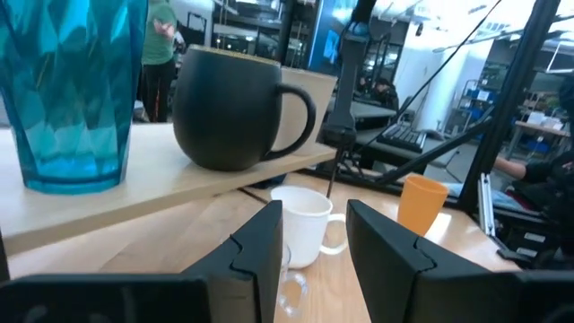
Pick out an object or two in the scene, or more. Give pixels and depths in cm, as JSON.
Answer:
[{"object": "orange cup", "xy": [421, 205], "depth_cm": 53.1}]

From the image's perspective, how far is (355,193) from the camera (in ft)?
2.406

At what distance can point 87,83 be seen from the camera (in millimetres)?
177

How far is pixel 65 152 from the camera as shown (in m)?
0.185

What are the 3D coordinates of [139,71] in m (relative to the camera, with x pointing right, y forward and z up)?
(-0.107, 0.207, 0.067)

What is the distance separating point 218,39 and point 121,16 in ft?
15.537

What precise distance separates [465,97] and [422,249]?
16.472ft

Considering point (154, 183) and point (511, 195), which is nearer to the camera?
point (154, 183)

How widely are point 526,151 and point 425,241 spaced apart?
5280 mm

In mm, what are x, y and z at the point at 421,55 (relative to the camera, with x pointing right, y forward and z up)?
(2025, 4394, 1674)

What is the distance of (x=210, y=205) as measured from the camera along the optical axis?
0.528 metres

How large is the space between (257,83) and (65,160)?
0.148m

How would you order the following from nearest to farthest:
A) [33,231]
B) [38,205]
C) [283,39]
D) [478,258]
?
1. [33,231]
2. [38,205]
3. [478,258]
4. [283,39]

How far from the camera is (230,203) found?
0.550 meters

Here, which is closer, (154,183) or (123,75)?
(123,75)

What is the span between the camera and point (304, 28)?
4.289ft

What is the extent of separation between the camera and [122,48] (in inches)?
7.28

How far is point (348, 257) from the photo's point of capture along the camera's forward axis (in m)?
0.452
